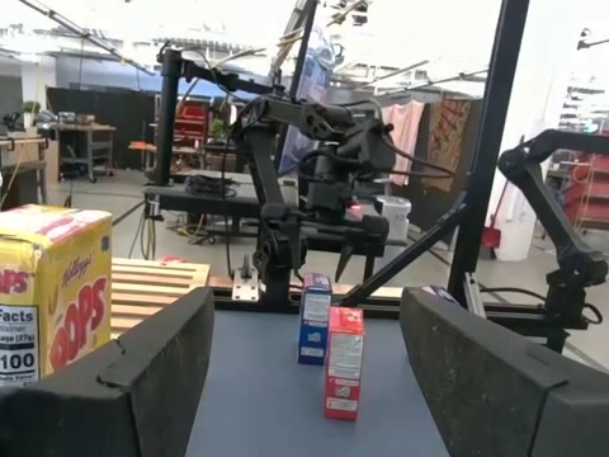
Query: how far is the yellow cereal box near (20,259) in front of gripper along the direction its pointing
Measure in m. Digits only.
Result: 0.029
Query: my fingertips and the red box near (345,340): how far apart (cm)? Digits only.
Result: 38.5
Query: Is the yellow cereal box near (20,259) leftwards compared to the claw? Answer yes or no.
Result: yes
